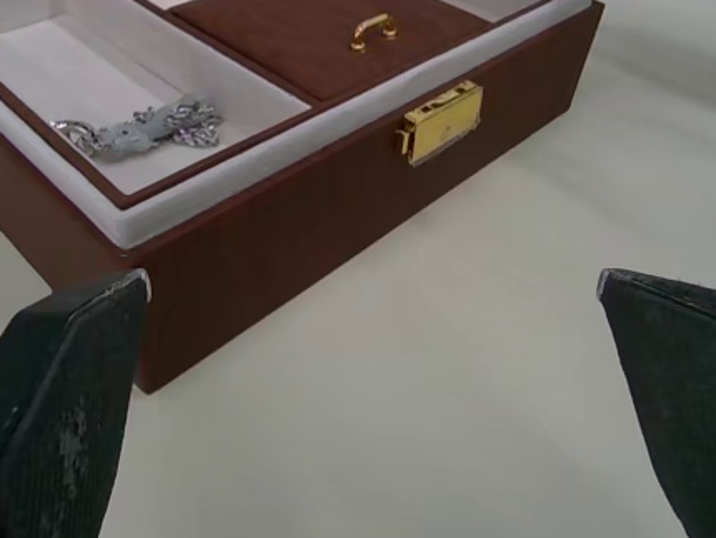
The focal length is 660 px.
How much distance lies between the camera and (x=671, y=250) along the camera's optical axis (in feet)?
0.760

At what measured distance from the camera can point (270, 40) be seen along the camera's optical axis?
0.666 feet

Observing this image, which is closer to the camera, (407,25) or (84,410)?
(84,410)

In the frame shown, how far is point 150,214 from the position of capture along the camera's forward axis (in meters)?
0.144

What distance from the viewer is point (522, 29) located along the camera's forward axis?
0.752ft

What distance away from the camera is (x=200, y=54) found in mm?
203

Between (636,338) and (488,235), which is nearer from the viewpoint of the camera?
(636,338)

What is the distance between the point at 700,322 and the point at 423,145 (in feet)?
0.433

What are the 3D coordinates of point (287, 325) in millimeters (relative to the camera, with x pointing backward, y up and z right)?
(-195, -16, -21)

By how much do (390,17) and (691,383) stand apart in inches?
6.33

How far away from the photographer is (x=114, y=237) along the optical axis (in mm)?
142

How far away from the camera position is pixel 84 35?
0.824 ft

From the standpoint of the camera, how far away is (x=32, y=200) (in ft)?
0.548

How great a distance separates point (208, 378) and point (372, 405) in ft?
0.147

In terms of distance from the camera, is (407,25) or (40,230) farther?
(407,25)

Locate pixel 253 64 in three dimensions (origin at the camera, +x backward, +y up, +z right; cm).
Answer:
(-19.2, 6.1, -3.1)

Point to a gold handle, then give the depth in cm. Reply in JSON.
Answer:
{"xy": [368, 30], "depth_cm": 20.4}

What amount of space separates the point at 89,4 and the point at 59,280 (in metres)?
0.123
